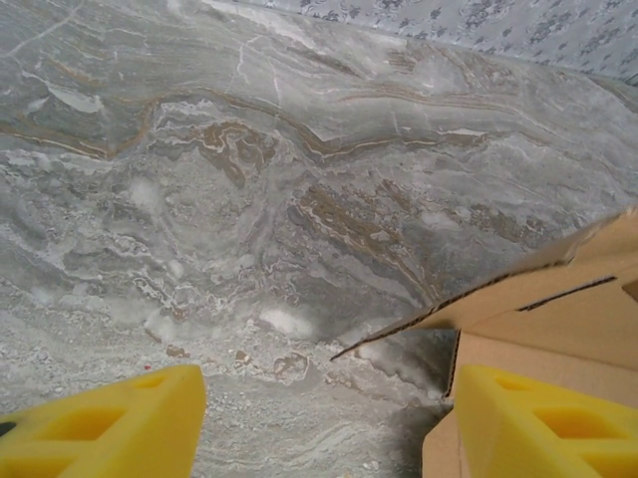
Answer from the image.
Please determine how far apart the surface at column 561, row 132 and the surface at column 67, row 166 are.
=> 49.8 cm
The surface at column 101, row 108 — depth?
=> 23.1 cm
Could you estimate how far the surface at column 332, row 92 is from the camera?
=> 32.0 cm
For the log: distance between the surface at column 183, row 391 and the surface at column 170, row 402?
=> 0.6 cm
I need the actual distance from the surface at column 101, row 108 to the surface at column 58, row 266, not the on-screen one.
=> 10.0 cm
Would you say the surface at column 58, row 266 sits under 10 cm away from the camera? True or false?
=> false
Could you figure out which of the surface at column 561, row 132 and the surface at column 170, row 402 is farther away?
=> the surface at column 561, row 132
Where along the depth axis is the surface at column 183, row 391, counting from the camera?
=> 8.1 cm
